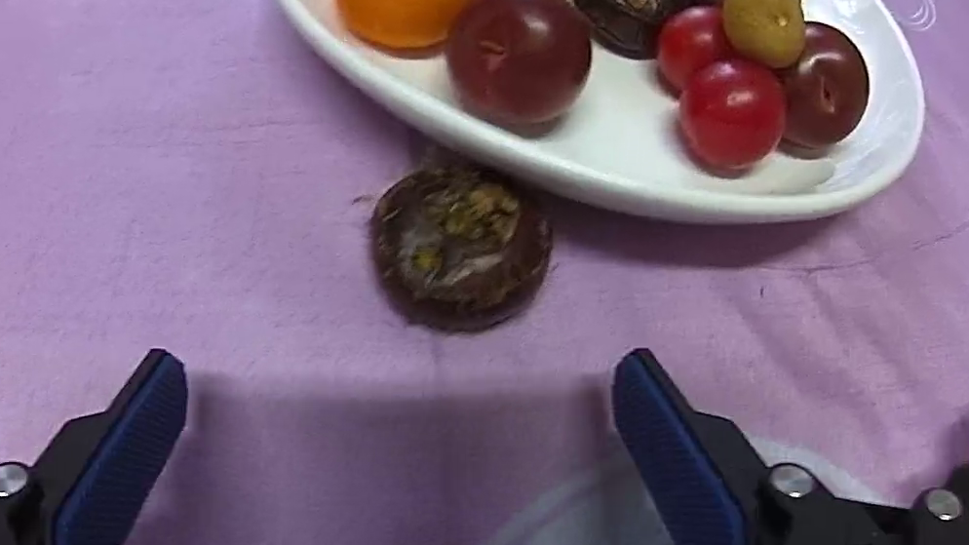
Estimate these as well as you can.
Q: 8 centimeters of clearance, enough for the brown husked fruit located at (460,245)?
A: Yep.
Q: Camera-to-brown husked fruit located at (460,245) range? Give it in centimeters.
A: 13.1 centimeters.
Q: How far off is the purple tablecloth located at (17,142) from whoever took this picture? Give it in centimeters.
A: 16.8 centimeters.
